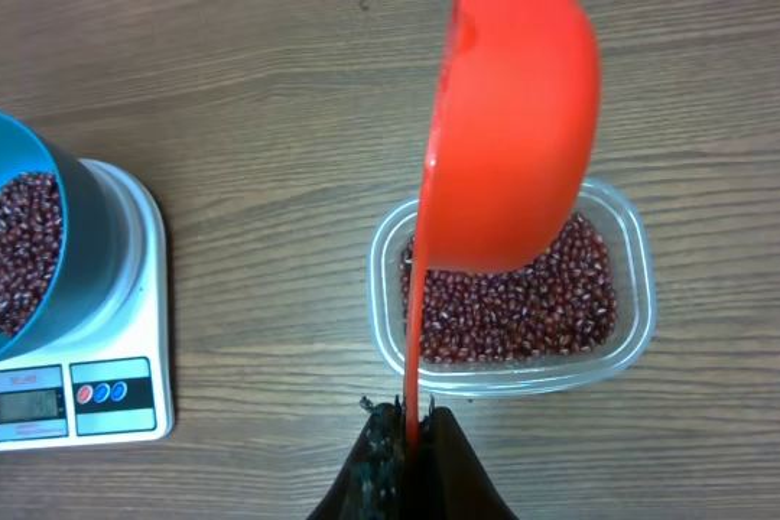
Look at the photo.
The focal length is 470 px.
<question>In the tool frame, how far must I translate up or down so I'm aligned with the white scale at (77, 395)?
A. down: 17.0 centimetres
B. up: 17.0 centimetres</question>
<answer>A</answer>
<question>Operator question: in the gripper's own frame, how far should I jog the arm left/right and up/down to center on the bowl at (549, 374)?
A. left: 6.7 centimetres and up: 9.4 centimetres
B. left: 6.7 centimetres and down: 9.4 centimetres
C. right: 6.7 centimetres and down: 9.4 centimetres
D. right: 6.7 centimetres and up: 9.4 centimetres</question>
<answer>C</answer>
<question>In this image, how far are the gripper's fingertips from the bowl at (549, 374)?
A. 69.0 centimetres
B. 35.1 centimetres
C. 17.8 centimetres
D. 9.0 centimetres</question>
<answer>C</answer>
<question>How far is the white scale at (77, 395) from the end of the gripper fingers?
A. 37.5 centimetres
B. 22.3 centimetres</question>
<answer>A</answer>
